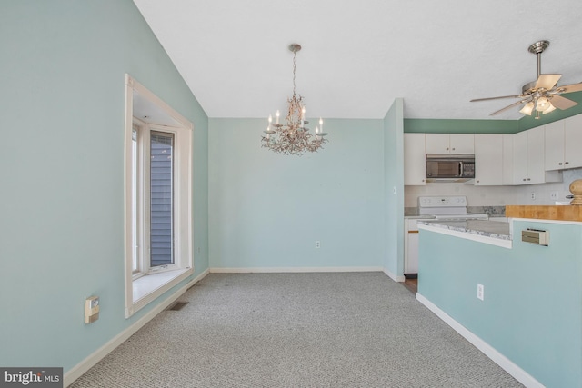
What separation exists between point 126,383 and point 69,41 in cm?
218

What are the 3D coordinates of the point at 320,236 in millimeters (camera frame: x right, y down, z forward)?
(476, 689, 4246)

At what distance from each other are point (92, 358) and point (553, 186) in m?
5.85

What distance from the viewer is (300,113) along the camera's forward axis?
271 cm

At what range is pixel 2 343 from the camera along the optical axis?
129 cm

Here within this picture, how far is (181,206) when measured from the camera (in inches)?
140

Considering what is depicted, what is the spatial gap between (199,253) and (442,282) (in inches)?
122

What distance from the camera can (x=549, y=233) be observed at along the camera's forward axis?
147cm

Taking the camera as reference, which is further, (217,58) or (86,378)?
(217,58)

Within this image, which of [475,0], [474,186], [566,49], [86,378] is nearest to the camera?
[86,378]

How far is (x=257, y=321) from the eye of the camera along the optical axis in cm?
252

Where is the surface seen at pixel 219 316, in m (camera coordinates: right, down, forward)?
(-0.71, 1.22, 2.62)

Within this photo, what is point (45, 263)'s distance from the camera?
1504mm

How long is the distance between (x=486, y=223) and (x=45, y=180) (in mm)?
3405

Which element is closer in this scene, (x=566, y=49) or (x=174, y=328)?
(x=174, y=328)

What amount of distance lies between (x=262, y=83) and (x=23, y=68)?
8.17 ft

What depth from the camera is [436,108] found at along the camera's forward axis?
4043 millimetres

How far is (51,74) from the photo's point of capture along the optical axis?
154cm

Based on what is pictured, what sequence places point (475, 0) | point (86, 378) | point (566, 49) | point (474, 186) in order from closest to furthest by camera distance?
point (86, 378) < point (475, 0) < point (566, 49) < point (474, 186)

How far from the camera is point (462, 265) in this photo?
2.27m

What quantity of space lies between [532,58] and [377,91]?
5.51ft

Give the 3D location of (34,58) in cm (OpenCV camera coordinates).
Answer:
(-140, -74, 143)

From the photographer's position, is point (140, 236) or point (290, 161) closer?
point (140, 236)
